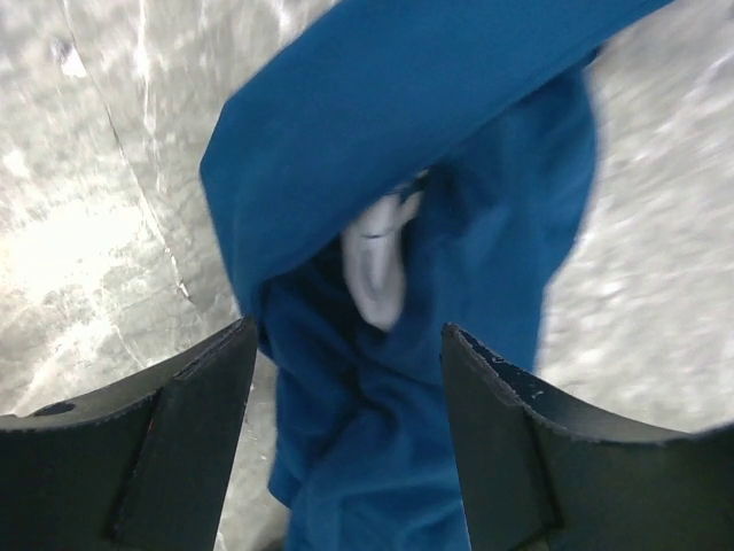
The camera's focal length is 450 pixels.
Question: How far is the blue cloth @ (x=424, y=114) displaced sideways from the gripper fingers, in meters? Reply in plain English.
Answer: Seen from the wrist camera, the blue cloth @ (x=424, y=114) is offset from the fingertips by 0.026 m right.

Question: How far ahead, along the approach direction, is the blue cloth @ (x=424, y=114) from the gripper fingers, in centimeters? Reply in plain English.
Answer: Projected onto the approach axis, the distance from the fingertips to the blue cloth @ (x=424, y=114) comes to 6.2 cm.

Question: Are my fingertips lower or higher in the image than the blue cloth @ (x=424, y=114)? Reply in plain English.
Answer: In the image, the fingertips appear lower than the blue cloth @ (x=424, y=114).

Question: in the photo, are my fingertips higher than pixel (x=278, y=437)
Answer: Yes.

